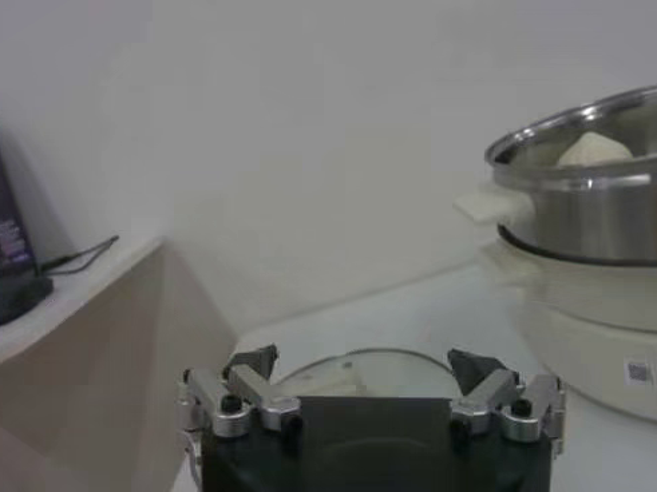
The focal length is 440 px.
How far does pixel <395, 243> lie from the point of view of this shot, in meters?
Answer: Around 0.711 metres.
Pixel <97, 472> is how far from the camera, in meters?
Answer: Roughly 0.890 metres.
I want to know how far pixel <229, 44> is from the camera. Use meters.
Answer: Somewhere near 0.638 metres.
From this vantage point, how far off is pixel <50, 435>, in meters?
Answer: I'd estimate 0.870 metres.
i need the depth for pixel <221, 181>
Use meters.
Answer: I'd estimate 0.699 metres.
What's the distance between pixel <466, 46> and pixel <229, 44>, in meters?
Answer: Approximately 0.339 metres.
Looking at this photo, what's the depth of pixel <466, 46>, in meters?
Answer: Approximately 0.615 metres.
